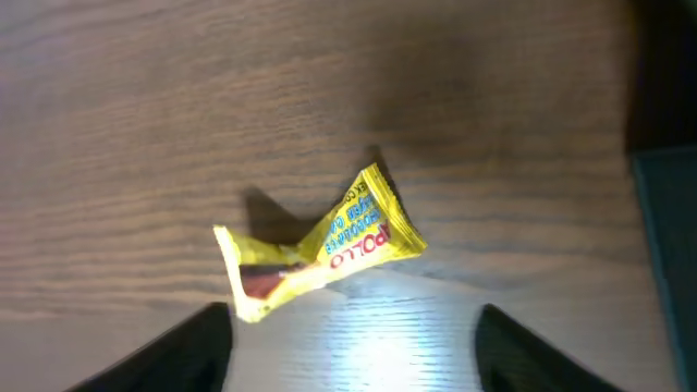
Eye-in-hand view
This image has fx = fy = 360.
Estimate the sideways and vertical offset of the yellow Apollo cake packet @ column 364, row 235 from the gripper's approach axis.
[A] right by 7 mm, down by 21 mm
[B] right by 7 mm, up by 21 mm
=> A
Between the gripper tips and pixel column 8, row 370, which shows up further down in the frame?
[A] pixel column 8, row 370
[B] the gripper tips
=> A
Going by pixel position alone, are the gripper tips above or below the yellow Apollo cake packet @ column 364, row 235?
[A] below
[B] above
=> A
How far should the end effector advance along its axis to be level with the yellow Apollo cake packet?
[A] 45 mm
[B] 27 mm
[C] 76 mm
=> C
